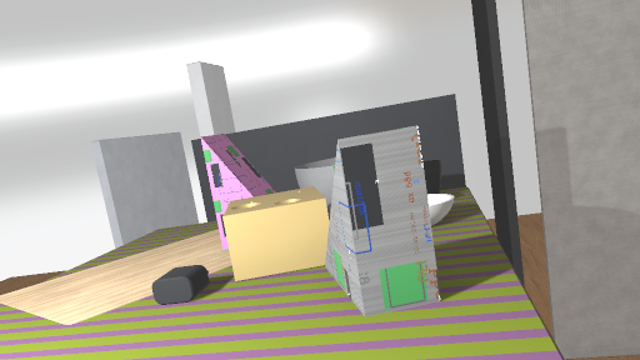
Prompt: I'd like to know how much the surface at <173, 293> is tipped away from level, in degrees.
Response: 90 degrees

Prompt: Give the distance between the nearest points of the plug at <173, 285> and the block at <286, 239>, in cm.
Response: 2.5 cm

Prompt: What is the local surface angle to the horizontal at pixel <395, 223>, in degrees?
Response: 90 degrees

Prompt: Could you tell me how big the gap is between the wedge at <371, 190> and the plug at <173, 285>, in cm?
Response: 11.6 cm

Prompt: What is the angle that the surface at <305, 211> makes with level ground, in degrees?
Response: 90 degrees

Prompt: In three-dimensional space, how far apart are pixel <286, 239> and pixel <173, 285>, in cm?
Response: 11.9 cm

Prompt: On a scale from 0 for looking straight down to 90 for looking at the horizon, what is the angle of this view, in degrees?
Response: 85 degrees

